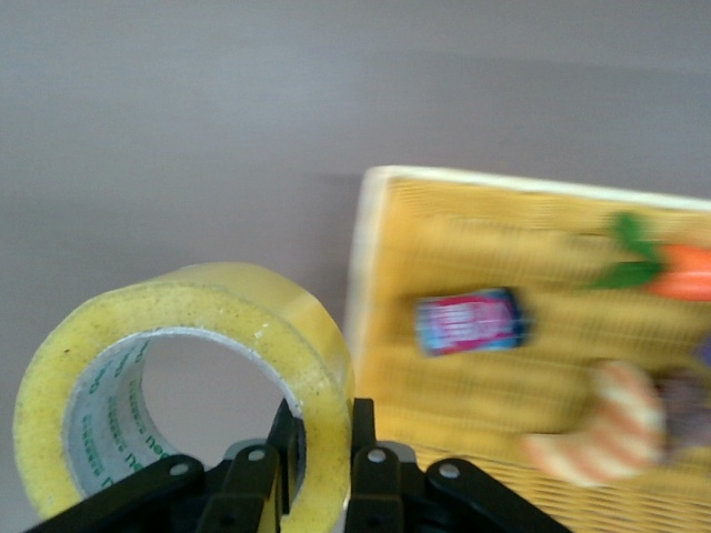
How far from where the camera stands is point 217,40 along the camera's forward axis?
0.34 metres

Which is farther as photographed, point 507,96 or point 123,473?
point 507,96

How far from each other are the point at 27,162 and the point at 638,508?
622 millimetres

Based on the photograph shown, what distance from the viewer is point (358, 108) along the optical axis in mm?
341

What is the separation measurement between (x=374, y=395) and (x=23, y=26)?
1.415ft

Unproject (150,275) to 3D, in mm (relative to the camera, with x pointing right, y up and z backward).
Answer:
(-193, -7, -397)

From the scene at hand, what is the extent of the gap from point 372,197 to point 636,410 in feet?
0.87

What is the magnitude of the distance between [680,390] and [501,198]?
0.21 m

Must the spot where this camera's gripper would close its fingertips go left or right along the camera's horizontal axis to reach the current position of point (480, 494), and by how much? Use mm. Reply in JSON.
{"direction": "right", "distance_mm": 39}

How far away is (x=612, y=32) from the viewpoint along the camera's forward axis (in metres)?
0.31

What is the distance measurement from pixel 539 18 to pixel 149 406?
48.6 cm

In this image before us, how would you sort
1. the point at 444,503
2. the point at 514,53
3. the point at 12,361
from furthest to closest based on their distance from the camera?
the point at 12,361, the point at 514,53, the point at 444,503

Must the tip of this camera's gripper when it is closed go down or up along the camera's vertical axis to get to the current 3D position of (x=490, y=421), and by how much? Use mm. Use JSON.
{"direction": "down", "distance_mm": 78}

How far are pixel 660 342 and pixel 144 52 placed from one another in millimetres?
486

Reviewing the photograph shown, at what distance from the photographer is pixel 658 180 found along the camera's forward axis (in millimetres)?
327

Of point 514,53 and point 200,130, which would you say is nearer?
point 514,53

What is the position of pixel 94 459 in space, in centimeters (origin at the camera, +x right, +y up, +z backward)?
(-9.0, -6.5, -14.5)

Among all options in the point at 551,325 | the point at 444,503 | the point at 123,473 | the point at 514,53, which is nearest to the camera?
the point at 444,503

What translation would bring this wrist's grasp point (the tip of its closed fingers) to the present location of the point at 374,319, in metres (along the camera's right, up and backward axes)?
(0.023, 0.021, -0.161)

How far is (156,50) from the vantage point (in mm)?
349

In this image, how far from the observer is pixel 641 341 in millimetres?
351

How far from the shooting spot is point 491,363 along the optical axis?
371mm

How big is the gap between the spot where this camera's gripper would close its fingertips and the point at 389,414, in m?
0.25

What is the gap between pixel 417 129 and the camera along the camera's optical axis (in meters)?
0.34

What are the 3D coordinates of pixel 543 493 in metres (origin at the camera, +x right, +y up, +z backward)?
(0.163, -0.199, -0.375)

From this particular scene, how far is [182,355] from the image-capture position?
0.41 metres

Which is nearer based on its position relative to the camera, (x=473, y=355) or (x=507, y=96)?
(x=507, y=96)
